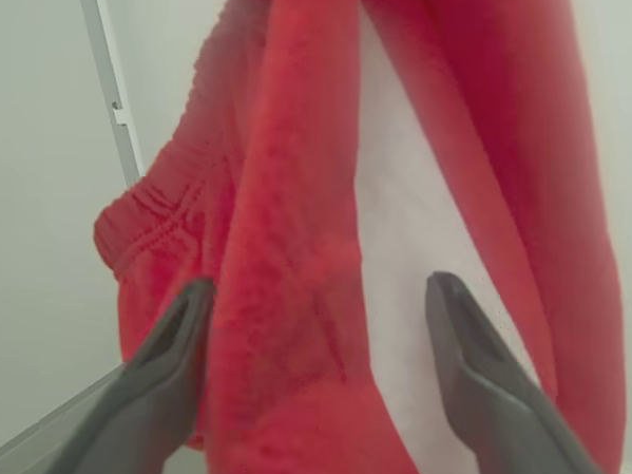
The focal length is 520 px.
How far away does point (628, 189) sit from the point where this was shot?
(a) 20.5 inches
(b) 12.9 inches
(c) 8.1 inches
(a)

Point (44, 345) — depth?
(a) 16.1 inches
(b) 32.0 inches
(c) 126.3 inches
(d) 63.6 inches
(b)

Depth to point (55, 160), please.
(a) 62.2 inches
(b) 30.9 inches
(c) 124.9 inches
(b)

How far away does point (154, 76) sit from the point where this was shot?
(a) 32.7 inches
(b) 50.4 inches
(a)

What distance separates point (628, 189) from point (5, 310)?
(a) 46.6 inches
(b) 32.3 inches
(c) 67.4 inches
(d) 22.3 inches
(b)

